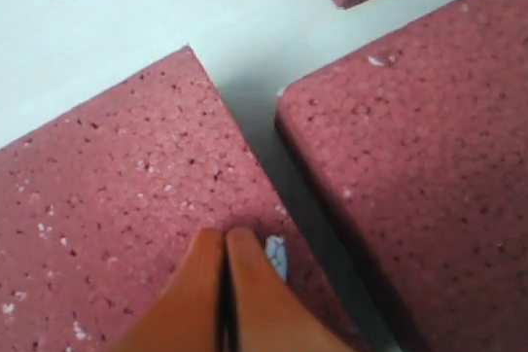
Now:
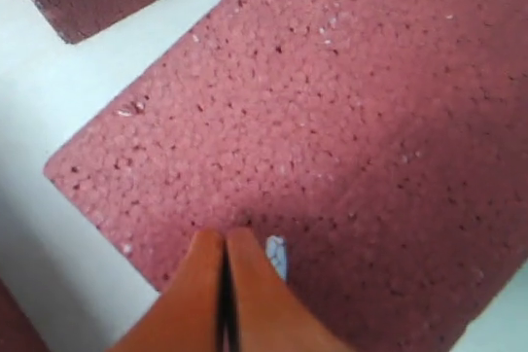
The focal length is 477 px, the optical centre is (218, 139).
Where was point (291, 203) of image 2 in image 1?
out of view
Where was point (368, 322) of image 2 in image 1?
out of view
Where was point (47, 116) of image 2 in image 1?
hidden
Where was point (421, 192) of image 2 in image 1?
out of view
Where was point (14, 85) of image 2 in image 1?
[284, 43]
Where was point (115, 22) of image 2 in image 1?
out of view
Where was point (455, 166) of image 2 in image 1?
out of view
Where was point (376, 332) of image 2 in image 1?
out of view
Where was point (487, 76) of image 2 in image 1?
out of view
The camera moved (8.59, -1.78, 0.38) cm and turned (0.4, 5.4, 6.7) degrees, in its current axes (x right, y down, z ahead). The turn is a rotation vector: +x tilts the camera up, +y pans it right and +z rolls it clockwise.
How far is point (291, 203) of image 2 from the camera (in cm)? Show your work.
Same point in image 1: out of view, so can't triangulate
Depth by eye ≈ 12.8 cm
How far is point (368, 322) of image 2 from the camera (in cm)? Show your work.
Same point in image 1: out of view, so can't triangulate
Depth by eye ≈ 12.2 cm
